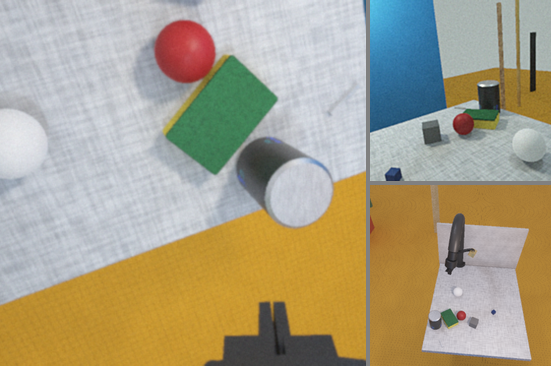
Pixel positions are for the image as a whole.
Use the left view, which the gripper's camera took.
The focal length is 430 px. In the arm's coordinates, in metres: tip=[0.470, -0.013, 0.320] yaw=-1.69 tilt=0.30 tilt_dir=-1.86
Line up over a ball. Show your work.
Ball: at (185, 51)
Going straight down, the gripper lands at: (159, 133)
Gap right in the image ≈ 0.023 m
Gap up in the image ≈ 0.086 m
Image right, in the arm's axes = (cos(yaw), sin(yaw)) = (cos(-1.69), sin(-1.69)) = (-0.119, -0.993)
Image up, in the arm's axes = (-sin(yaw), cos(yaw)) = (0.993, -0.119)
Move = gap right × image right + gap up × image up = 0.023 × (-0.119, -0.993) + 0.086 × (0.993, -0.119) = (0.083, -0.033) m
Target = tip + move = (0.470, -0.013) + (0.083, -0.033) = (0.553, -0.046) m
Length of the move = √(0.083² + (-0.033)²) = 0.089 m
Lined up before moving (within 0.02 m)? 0.089 ≥ 0.02, so no
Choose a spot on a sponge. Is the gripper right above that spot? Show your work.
Sponge: at (220, 114)
Going straight down, the gripper lands at: (159, 133)
Gap right in the image ≈ 0.061 m
Gap up in the image ≈ 0.022 m
Image right, in the arm's axes = (cos(yaw), sin(yaw)) = (cos(-1.69), sin(-1.69)) = (-0.119, -0.993)
Image up, in the arm's axes = (-sin(yaw), cos(yaw)) = (0.993, -0.119)
Move = gap right × image right + gap up × image up = 0.061 × (-0.119, -0.993) + 0.022 × (0.993, -0.119) = (0.015, -0.063) m
Target = tip + move = (0.470, -0.013) + (0.015, -0.063) = (0.485, -0.076) m
Length of the move = √(0.015² + (-0.063)²) = 0.065 m
Lined up (within 0.02 m)? 0.065 ≥ 0.02, so no
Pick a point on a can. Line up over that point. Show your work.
Can: at (285, 182)
Going straight down, the gripper lands at: (159, 133)
Gap right in the image ≈ 0.105 m
Gap up in the image ≈ -0.034 m
Image right, in the arm's axes = (cos(yaw), sin(yaw)) = (cos(-1.69), sin(-1.69)) = (-0.119, -0.993)
Image up, in the arm's axes = (-sin(yaw), cos(yaw)) = (0.993, -0.119)
Move = gap right × image right + gap up × image up = 0.105 × (-0.119, -0.993) + (-0.034) × (0.993, -0.119) = (-0.046, -0.100) m
Target = tip + move = (0.470, -0.013) + (-0.046, -0.100) = (0.424, -0.113) m
Length of the move = √((-0.046)² + (-0.100)²) = 0.110 m
Lined up before moving (within 0.02 m)? 0.110 ≥ 0.02, so no
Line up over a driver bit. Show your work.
Driver bit: at (343, 99)
Going straight down, the gripper lands at: (159, 133)
Gap right in the image ≈ 0.222 m
Gap up in the image ≈ 0.029 m
Image right, in the arm's axes = (cos(yaw), sin(yaw)) = (cos(-1.69), sin(-1.69)) = (-0.119, -0.993)
Image up, in the arm's axes = (-sin(yaw), cos(yaw)) = (0.993, -0.119)
Move = gap right × image right + gap up × image up = 0.222 × (-0.119, -0.993) + 0.029 × (0.993, -0.119) = (0.002, -0.224) m
Target = tip + move = (0.470, -0.013) + (0.002, -0.224) = (0.472, -0.237) m
Length of the move = √(0.002² + (-0.224)²) = 0.224 m
Lined up before moving (within 0.02 m)? 0.224 ≥ 0.02, so no
